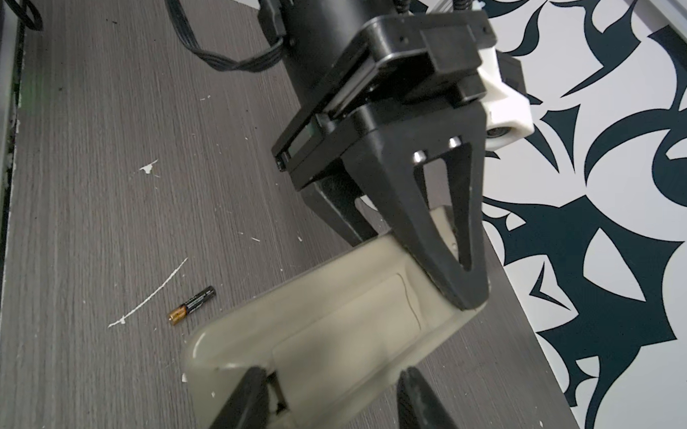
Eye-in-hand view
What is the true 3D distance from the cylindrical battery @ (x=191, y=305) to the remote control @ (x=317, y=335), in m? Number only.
0.232
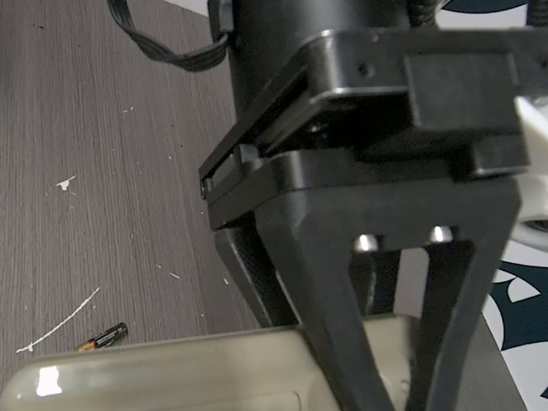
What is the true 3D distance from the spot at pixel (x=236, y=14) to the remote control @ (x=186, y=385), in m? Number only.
0.107
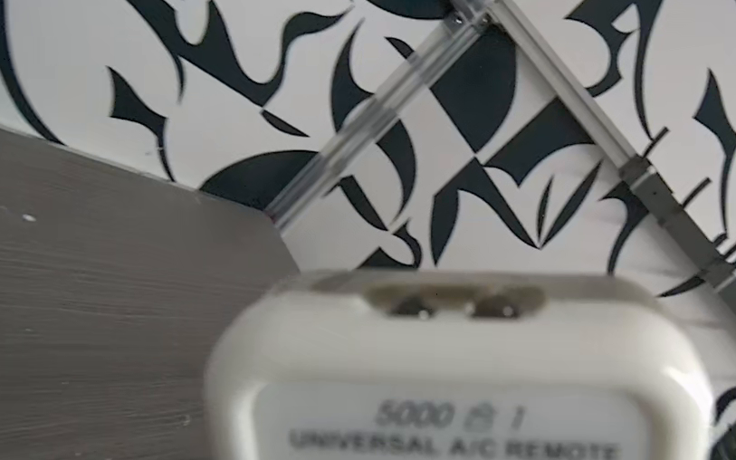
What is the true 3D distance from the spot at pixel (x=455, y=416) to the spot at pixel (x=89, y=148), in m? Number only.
0.771
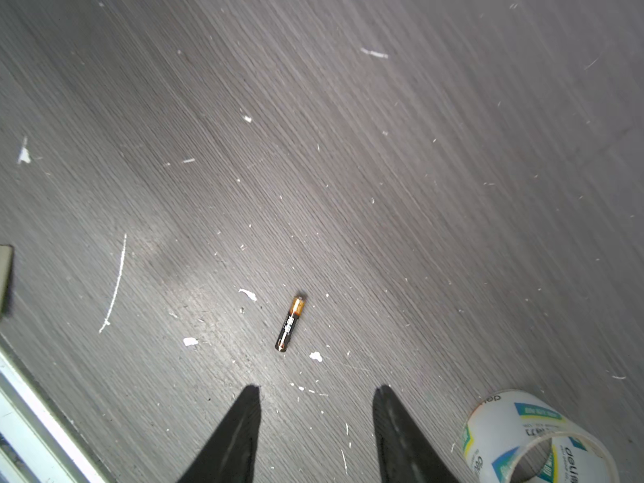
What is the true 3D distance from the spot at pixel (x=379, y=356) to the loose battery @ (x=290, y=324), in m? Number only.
0.082
